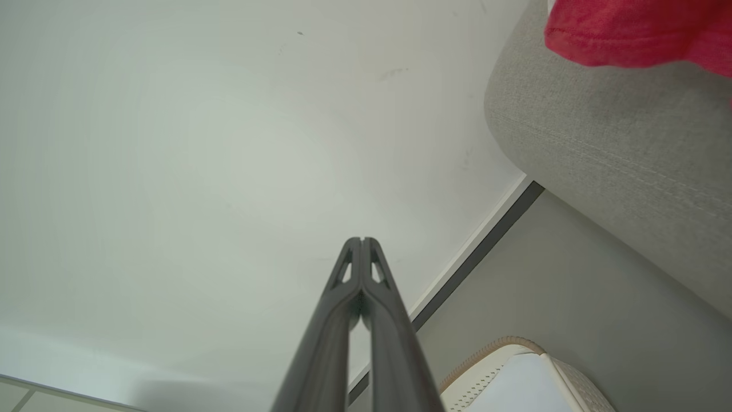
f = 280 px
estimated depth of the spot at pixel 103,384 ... 88.0 centimetres.
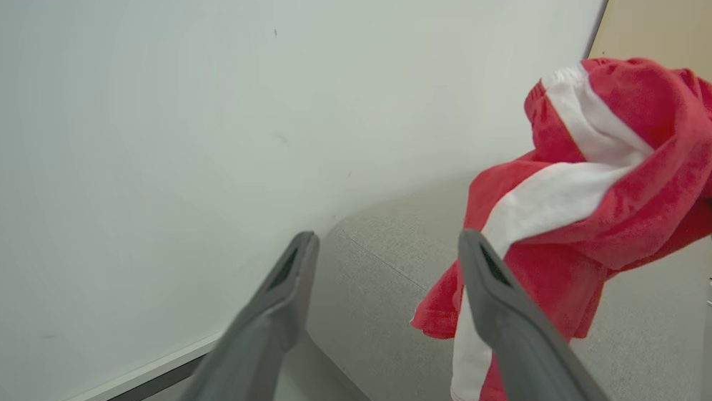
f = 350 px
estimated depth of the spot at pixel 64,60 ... 37.8 centimetres.
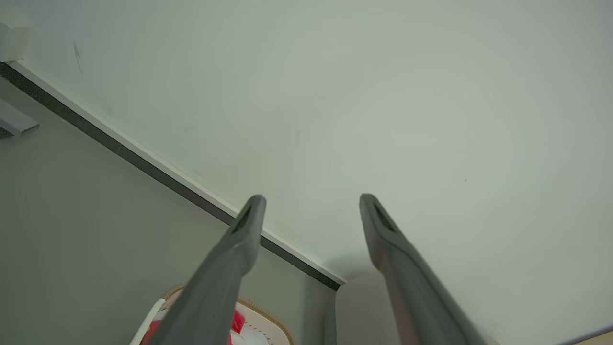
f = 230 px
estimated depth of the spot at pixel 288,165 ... 60.5 centimetres.
